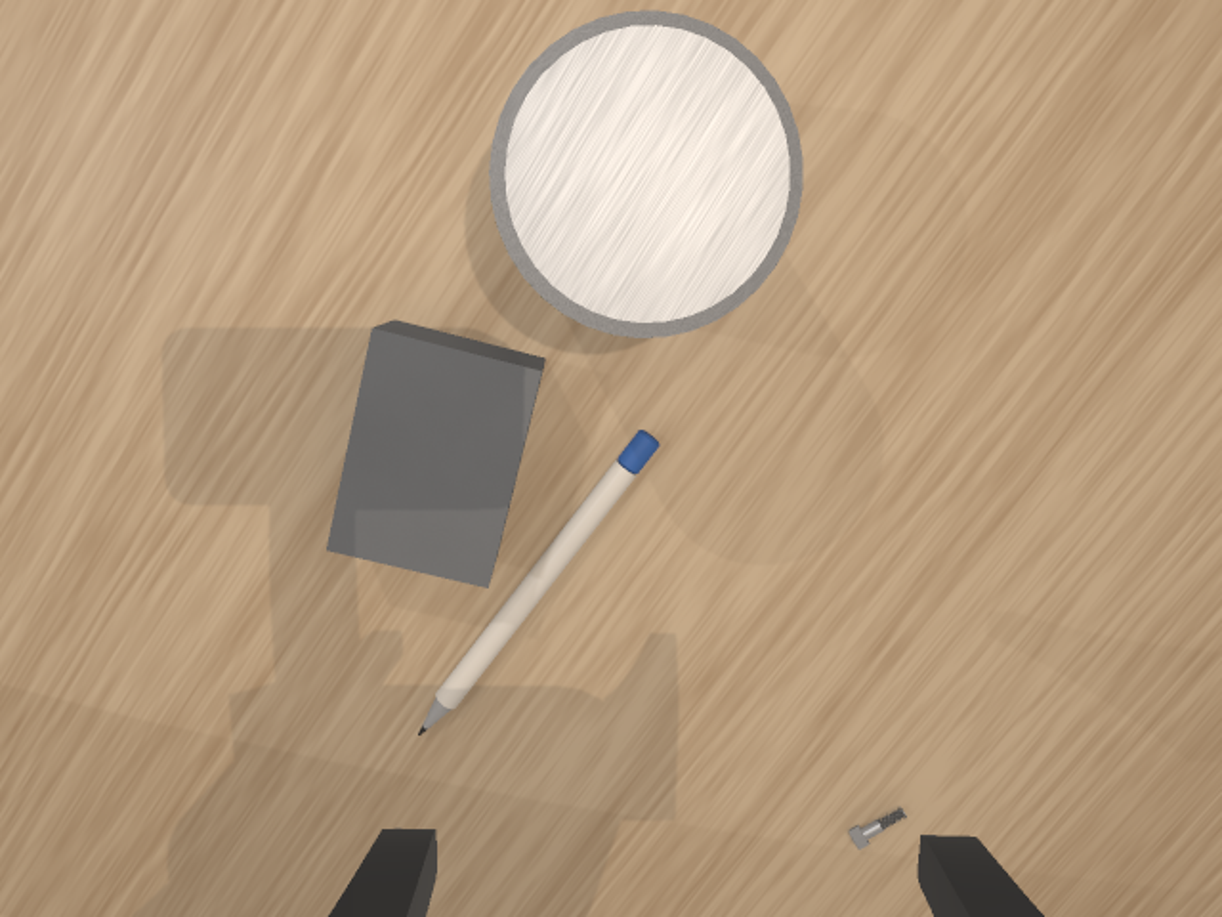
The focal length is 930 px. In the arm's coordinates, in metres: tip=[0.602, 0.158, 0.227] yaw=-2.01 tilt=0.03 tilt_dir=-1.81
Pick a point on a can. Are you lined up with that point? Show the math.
Can: pixel (646, 174)
Going straight down, the gripper lands at: (617, 473)
Gap right in the image ~ 0.002 m
Gap up in the image ~ 0.095 m
Image right, in the arm's axes = (cos(yaw), sin(yaw)) = (cos(-2.01), sin(-2.01)) = (-0.425, -0.905)
Image up, in the arm's axes = (-sin(yaw), cos(yaw)) = (0.905, -0.425)
Move = gap right * image right + gap up * image up = 0.002 * (-0.425, -0.905) + 0.095 * (0.905, -0.425) = (0.085, -0.042) m
Goal = tip + move = (0.602, 0.158) + (0.085, -0.042) = (0.687, 0.116) m
Length of the move = sqrt(0.085**2 + (-0.042)**2) = 0.095 m
Lined up (within 0.02 m)? 0.095 >= 0.02, so no
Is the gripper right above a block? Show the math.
Block: pixel (434, 451)
Going straight down, the gripper lands at: (617, 473)
Gap right in the image ~ -0.061 m
Gap up in the image ~ 0.014 m
Image right, in the arm's axes = (cos(yaw), sin(yaw)) = (cos(-2.01), sin(-2.01)) = (-0.425, -0.905)
Image up, in the arm's axes = (-sin(yaw), cos(yaw)) = (0.905, -0.425)
Move = gap right * image right + gap up * image up = -0.061 * (-0.425, -0.905) + 0.014 * (0.905, -0.425) = (0.039, 0.049) m
Goal = tip + move = (0.602, 0.158) + (0.039, 0.049) = (0.641, 0.207) m
Length of the move = sqrt(0.039**2 + 0.049**2) = 0.063 m
Lined up (within 0.02 m)? 0.063 >= 0.02, so no
